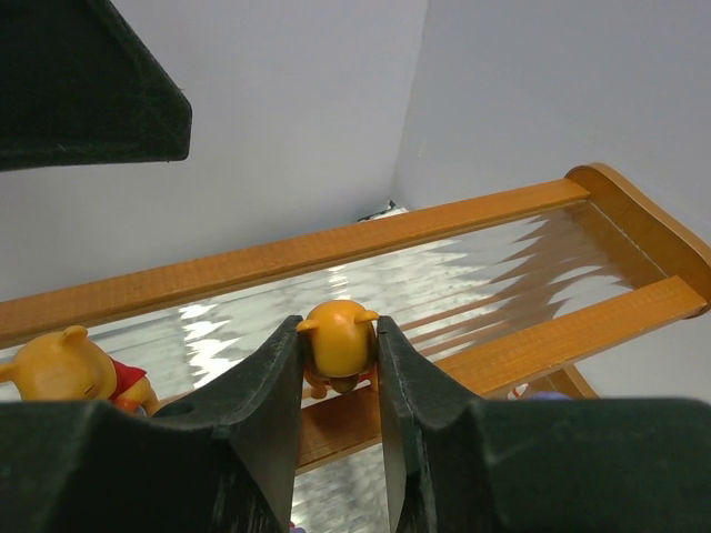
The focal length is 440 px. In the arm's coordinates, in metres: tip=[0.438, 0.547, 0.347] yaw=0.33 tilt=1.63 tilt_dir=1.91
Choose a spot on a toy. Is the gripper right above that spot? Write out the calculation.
Toy: at (60, 365)
Where the gripper would land: (340, 326)
Gap right in the picture ≈ -0.075 m
Gap up in the picture ≈ -0.028 m
Picture right, in the arm's axes = (cos(yaw), sin(yaw)) = (cos(0.33), sin(0.33)) = (0.946, 0.324)
Picture up, in the arm's axes = (-sin(yaw), cos(yaw)) = (-0.324, 0.946)
Move = gap right · picture right + gap up · picture up = -0.075 · (0.946, 0.324) + (-0.028) · (-0.324, 0.946) = (-0.062, -0.051) m
Target = tip + move = (0.438, 0.547) + (-0.062, -0.051) = (0.376, 0.496) m
Length of the move = √((-0.062)² + (-0.051)²) = 0.080 m
Lined up (within 0.02 m)? 0.080 ≥ 0.02, so no
